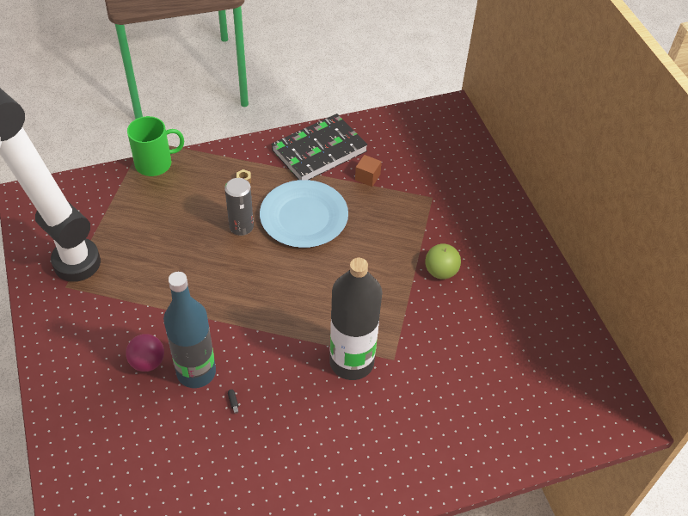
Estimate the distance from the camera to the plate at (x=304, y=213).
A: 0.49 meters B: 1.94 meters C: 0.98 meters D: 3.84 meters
B: 1.94 meters
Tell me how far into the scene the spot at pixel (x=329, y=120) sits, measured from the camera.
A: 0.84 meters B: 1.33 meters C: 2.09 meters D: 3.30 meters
C: 2.09 meters
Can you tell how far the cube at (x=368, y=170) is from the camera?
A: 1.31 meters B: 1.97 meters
B: 1.97 meters
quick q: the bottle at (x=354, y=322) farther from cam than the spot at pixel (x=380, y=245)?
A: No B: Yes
A: No
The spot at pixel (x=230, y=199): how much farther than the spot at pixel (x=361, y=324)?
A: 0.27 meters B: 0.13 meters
A: 0.27 meters
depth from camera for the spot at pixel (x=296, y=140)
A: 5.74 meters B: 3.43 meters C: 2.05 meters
C: 2.05 meters
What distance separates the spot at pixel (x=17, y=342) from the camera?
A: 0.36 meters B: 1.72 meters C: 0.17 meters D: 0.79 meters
B: 1.72 meters
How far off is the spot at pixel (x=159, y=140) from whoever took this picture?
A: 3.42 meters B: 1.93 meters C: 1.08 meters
B: 1.93 meters
